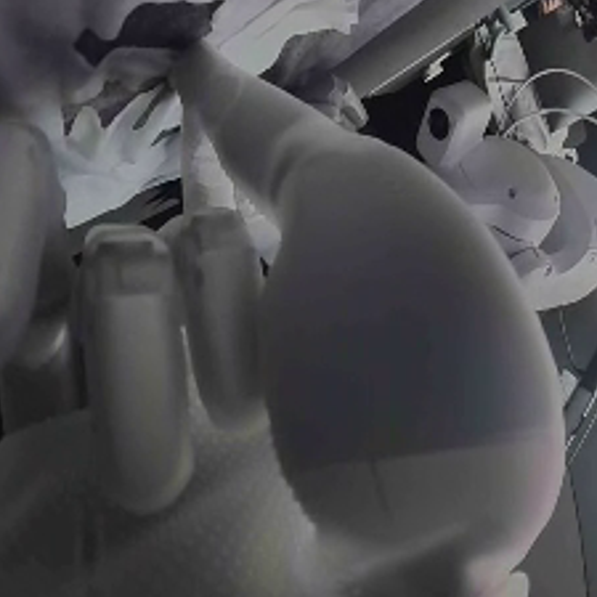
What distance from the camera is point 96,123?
0.341ft

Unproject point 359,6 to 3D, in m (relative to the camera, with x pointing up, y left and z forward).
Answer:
(0.116, -0.033, 0.153)

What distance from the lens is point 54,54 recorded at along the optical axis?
63mm

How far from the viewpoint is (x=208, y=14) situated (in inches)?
3.50

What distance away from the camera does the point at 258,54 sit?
13.5 centimetres

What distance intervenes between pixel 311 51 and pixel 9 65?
16.4 centimetres

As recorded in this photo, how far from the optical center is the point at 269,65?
15.0 centimetres

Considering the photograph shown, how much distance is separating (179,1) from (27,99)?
47 millimetres

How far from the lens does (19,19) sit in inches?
1.85

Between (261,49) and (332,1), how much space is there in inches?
1.40

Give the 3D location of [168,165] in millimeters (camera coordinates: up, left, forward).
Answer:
(66, 84, 212)

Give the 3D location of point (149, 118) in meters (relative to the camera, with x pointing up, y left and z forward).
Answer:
(0.056, 0.060, 0.127)

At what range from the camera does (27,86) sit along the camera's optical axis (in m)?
0.066

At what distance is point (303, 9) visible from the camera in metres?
0.122

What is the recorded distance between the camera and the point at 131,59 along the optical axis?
8.7 cm
